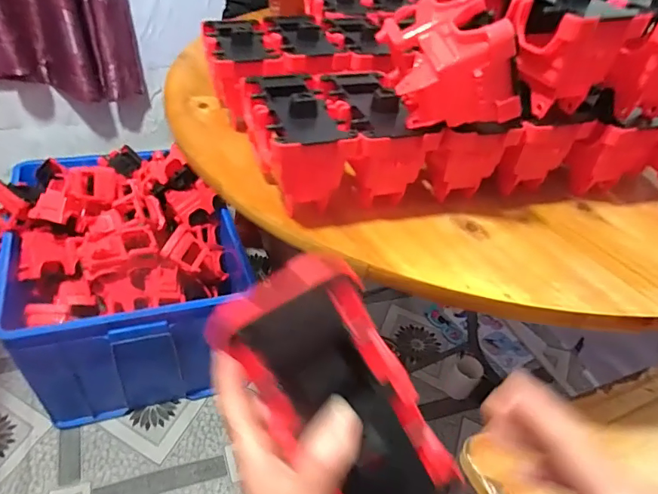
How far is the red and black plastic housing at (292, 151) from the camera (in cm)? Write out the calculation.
Edges: (249, 79), (330, 201)
Actual size: about 14.8 cm
Size in the image = sqrt((330 - 249)^2 + (201 - 79)^2) = 146 px
Focal length: about 460 px
Depth = focal length * actual size / size in the image = 460 * 14.8 / 146 = 46.6 cm
